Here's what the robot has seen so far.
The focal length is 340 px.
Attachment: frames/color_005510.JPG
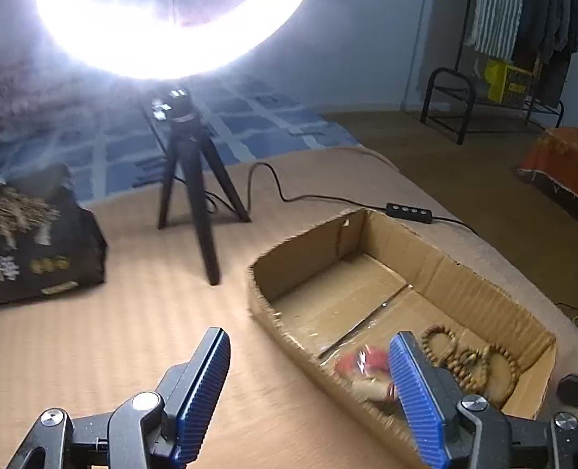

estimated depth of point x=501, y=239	38.7 inches
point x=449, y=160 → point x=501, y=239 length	23.5 inches
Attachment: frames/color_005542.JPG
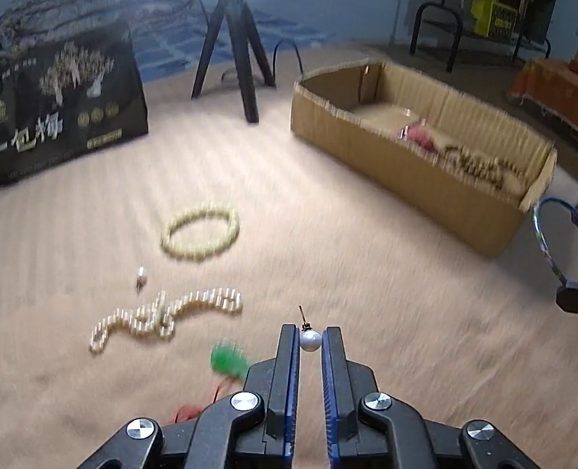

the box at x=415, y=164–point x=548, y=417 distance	8.7 inches
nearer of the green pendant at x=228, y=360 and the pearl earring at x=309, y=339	the pearl earring
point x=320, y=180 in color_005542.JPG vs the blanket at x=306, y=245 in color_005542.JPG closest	the blanket at x=306, y=245 in color_005542.JPG
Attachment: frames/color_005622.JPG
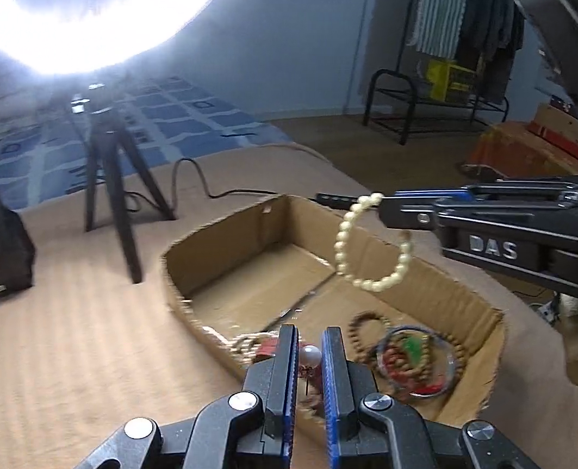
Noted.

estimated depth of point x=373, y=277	12.6 inches
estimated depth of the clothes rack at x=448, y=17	60.6 inches
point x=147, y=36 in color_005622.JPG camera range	9.7 inches
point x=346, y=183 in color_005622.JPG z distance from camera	21.4 inches
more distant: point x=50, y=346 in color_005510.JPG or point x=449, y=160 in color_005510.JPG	point x=449, y=160 in color_005510.JPG
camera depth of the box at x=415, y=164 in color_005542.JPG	9.8 inches
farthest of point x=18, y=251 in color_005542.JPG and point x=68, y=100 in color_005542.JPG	point x=68, y=100 in color_005542.JPG
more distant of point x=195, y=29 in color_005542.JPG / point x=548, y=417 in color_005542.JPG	point x=195, y=29 in color_005542.JPG
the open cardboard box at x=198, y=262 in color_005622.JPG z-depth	11.7 inches
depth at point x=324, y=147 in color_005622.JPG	61.9 inches
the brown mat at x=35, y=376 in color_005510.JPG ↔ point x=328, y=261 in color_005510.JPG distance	13.4 inches
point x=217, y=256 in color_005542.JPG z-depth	9.7 inches
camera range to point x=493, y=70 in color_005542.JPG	70.0 inches
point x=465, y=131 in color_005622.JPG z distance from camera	89.0 inches
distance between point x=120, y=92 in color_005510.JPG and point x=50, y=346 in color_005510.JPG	34.3 inches
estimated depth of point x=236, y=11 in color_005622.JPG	53.7 inches
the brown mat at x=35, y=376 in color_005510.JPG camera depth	9.4 inches
